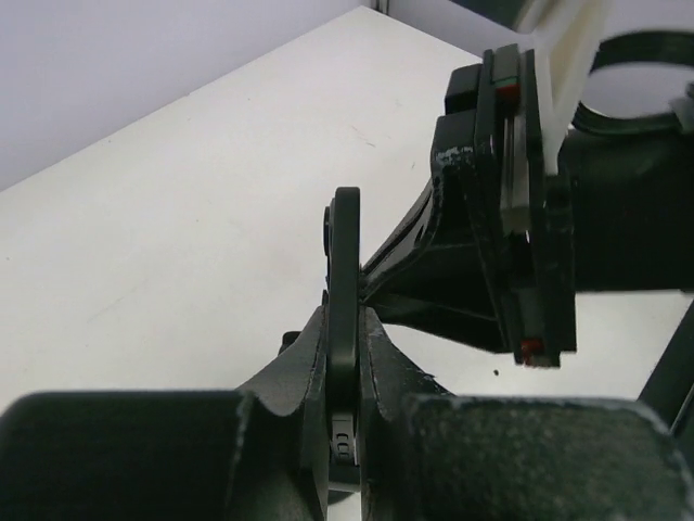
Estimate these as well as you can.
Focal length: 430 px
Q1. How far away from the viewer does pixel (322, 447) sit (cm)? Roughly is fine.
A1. Around 8 cm.

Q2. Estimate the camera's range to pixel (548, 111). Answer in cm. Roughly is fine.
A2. Around 12 cm.

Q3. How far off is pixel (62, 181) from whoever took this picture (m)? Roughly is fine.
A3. Around 0.54 m.

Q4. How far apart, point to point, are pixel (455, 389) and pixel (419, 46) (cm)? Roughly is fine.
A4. Around 56 cm.

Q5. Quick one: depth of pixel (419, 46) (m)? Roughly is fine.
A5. Around 0.69 m.

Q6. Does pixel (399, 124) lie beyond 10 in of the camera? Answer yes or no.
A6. Yes.

